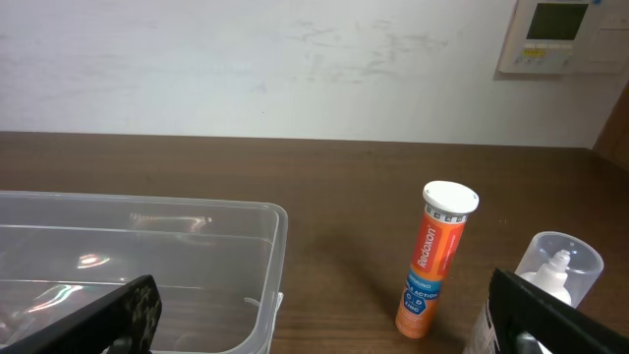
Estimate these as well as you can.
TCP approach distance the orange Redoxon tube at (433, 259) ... 10 centimetres
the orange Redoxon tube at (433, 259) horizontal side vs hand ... Right
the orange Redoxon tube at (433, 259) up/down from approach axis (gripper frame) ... 7 centimetres down
